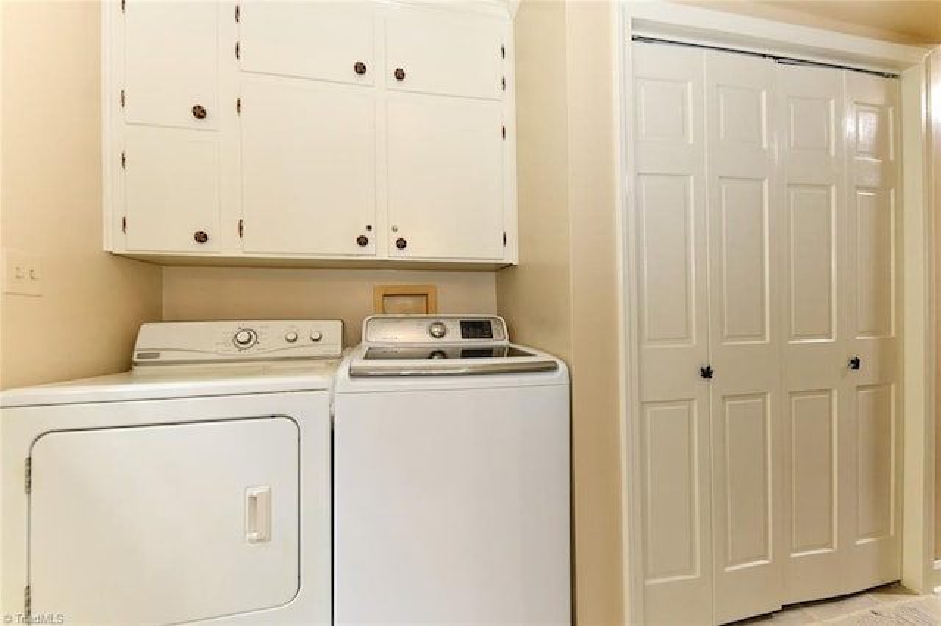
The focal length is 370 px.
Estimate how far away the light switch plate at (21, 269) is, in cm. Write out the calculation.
Edge pixels: (21, 252), (21, 295)
Actual span ≈ 12.1 cm
Apparent span = 295 - 252 = 43 px
Depth = focal length * actual span / apparent span = 370 * 12.1 / 43 = 104.1 cm
